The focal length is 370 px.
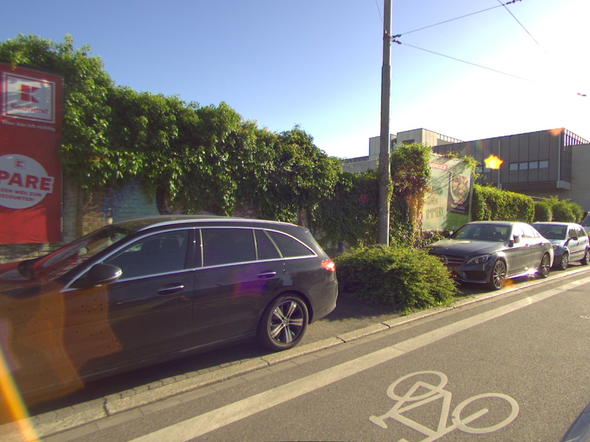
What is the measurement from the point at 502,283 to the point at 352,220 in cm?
404

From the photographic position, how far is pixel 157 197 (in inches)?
275

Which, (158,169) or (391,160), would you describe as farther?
(391,160)

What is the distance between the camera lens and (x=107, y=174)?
6.19 metres

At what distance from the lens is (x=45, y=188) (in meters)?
5.91

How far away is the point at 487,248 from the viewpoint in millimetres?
7646

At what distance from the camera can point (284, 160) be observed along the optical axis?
28.2 feet

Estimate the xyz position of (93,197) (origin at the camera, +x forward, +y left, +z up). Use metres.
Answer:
(6.29, 3.37, 0.38)

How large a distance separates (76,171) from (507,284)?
29.1 ft

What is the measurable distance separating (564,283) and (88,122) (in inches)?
410

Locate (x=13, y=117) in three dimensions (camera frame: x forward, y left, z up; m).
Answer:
(5.62, 4.18, 1.49)

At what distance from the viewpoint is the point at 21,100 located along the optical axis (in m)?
5.68

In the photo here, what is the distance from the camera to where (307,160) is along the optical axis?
893 cm

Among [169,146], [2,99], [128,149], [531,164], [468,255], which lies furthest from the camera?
[531,164]

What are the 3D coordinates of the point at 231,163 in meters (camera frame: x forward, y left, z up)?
(7.67, 1.31, 1.16)

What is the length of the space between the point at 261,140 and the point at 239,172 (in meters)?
1.05

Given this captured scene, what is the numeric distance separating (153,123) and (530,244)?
350 inches

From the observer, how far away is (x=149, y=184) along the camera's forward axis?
6.74 metres

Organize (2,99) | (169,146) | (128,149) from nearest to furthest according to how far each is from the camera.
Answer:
1. (2,99)
2. (128,149)
3. (169,146)

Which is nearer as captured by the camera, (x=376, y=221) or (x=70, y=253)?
(x=70, y=253)

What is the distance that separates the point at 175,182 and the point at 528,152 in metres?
57.1

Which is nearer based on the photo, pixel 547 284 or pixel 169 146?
pixel 169 146

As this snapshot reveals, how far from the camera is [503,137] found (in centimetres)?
5356
